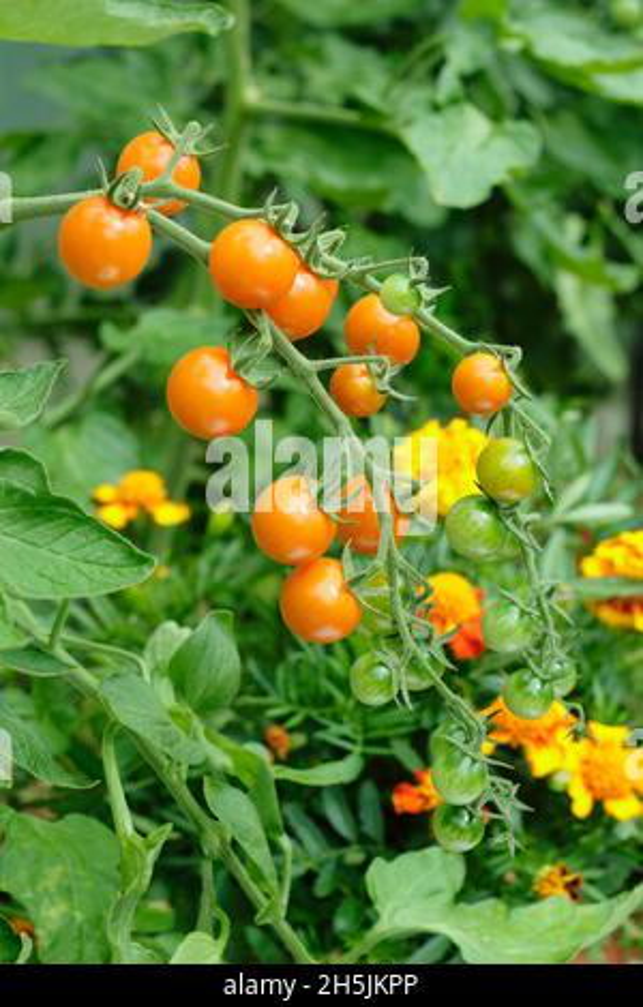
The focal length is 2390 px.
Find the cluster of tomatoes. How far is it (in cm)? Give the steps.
Position in the image: (352, 388)
Opposite edges: (121, 157), (545, 705)
Span in the image = sqrt((545 - 121)^2 + (705 - 157)^2) = 693 px
True span ≈ 18.6 cm
Depth = focal length * true span / span in the image = 2390 * 18.6 / 693 = 64.1 cm
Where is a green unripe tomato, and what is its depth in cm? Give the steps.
Position in the image: (455, 768)
Opposite edges: (440, 727), (470, 802)
Span in the image = sqrt((470 - 440)^2 + (802 - 727)^2) = 81 px
True span ≈ 2.2 cm
Depth = focal length * true span / span in the image = 2390 * 2.2 / 81 = 64.9 cm
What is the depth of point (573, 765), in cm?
81.9
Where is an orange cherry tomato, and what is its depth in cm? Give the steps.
Position in the image: (103, 243)
Opposite edges: (61, 228), (148, 258)
Span in the image = sqrt((148 - 61)^2 + (258 - 228)^2) = 92 px
True span ≈ 2.4 cm
Depth = focal length * true span / span in the image = 2390 * 2.4 / 92 = 62.3 cm
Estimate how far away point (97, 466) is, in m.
1.056
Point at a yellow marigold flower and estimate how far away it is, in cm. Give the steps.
Position in the image: (446, 459)
Opposite edges: (421, 498), (461, 418)
Span in the image = sqrt((461 - 421)^2 + (498 - 418)^2) = 89 px
True span ≈ 3.4 cm
Depth = focal length * true span / span in the image = 2390 * 3.4 / 89 = 91.3 cm
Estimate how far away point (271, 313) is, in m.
0.641
